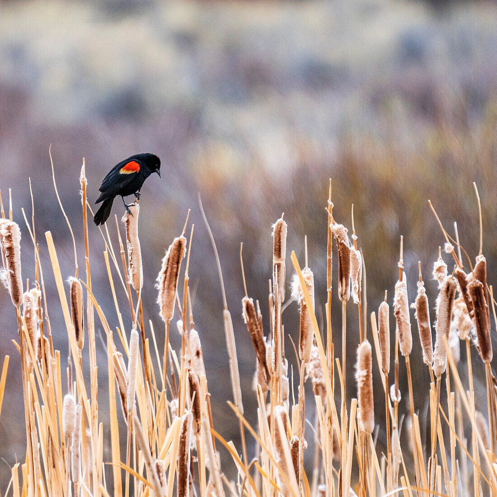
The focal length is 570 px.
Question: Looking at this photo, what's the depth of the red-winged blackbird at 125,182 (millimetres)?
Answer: It's roughly 1245mm from the lens.

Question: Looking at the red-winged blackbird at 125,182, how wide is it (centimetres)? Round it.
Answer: About 9cm.

